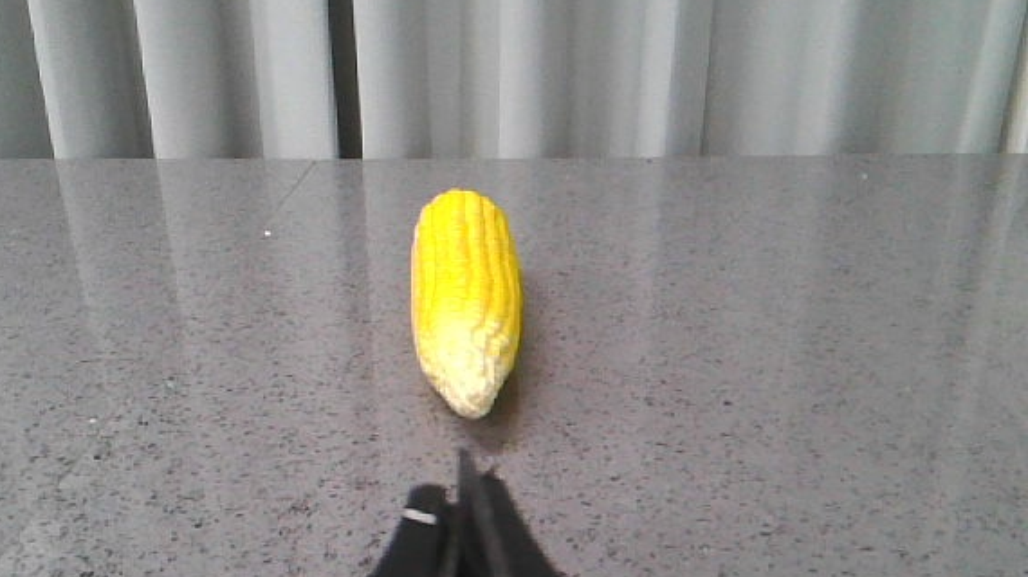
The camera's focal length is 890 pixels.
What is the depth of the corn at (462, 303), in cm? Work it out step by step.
Physical span ≈ 4.3 cm
Endpoints: (412, 303), (520, 303)
Span in pixels = 520 - 412 = 108 px
Depth = focal length · physical span / span in pixels = 890 · 4.3 / 108 = 35.4 cm
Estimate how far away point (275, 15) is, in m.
0.708
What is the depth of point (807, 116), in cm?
71.8
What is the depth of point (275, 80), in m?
0.729
